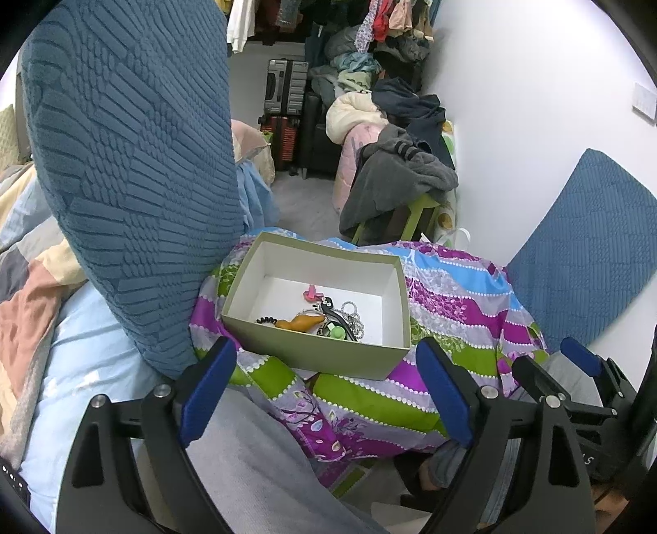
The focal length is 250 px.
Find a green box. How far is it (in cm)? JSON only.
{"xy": [272, 279], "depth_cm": 48.0}
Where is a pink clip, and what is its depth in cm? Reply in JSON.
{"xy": [311, 295], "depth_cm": 44.8}
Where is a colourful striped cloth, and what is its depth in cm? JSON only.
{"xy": [464, 303], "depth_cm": 49.8}
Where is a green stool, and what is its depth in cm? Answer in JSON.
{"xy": [423, 201], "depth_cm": 85.1}
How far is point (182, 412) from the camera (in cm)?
6.1
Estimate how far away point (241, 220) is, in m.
0.496
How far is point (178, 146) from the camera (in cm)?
22.6
